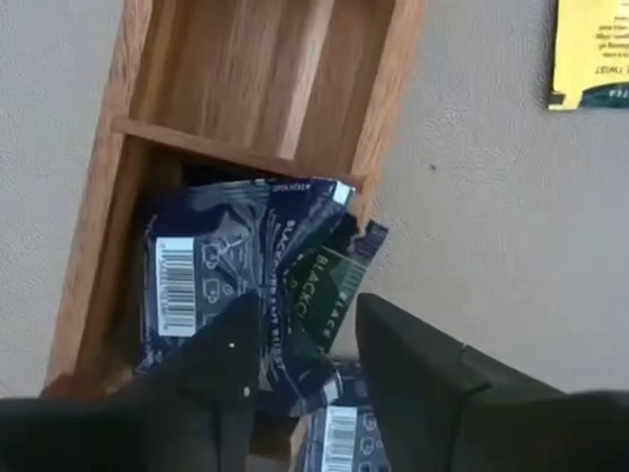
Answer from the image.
1. Which has the lower depth value, the grey round mat at (486,224) or the spot at (201,352)?
spot at (201,352)
2. what depth is the yellow sachet at (625,53) at
Use cm. Number only.
16.9
3. Identify whichever of the spot at (405,411) and the spot at (5,337) lies farther from the camera.
spot at (5,337)
4. Measure the straight-line distance from the grey round mat at (486,224) to the spot at (548,78). Use cm. Number only.
6.0
5. Of the spot at (321,53) and the spot at (261,235), which has the smaller depth?
spot at (261,235)
6. depth of the wooden tray at (256,131)
Use cm. Number only.
15.5
7. depth from camera for the spot at (558,355)
Use cm. Number only.
18.5
8. How far off is the spot at (548,78) from whoever took this picture? Use cm. Number only.
17.2
